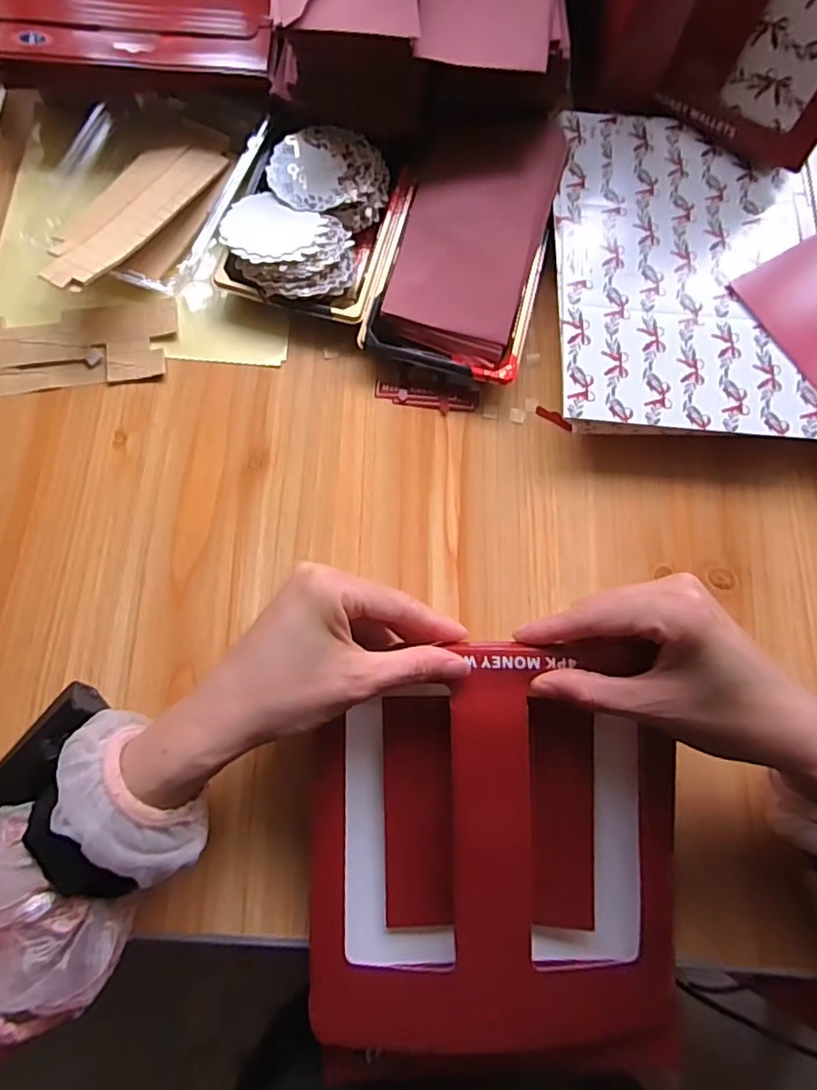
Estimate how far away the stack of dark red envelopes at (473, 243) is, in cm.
43.9
